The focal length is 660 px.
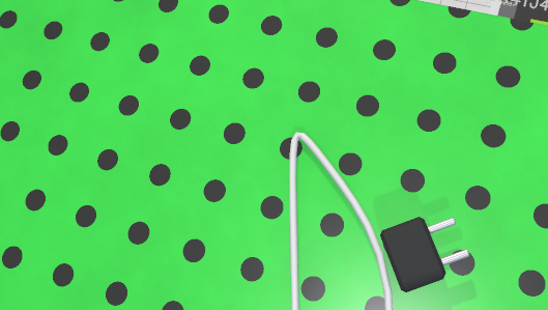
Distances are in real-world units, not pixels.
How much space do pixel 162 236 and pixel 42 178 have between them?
95 mm

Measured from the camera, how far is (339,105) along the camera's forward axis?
0.419 metres

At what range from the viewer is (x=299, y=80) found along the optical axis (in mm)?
429

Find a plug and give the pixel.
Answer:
[416, 253]

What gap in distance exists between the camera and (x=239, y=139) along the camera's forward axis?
42.7cm

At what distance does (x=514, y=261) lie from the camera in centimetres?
37.3

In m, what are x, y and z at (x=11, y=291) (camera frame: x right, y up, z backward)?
(-0.167, -0.087, -0.434)

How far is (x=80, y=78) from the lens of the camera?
18.25 inches

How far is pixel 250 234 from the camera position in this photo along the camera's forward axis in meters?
0.410

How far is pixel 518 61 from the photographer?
0.401 m

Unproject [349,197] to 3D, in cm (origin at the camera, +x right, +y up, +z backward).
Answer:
(4.5, -2.5, -39.8)

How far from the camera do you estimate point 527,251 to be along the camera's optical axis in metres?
0.373
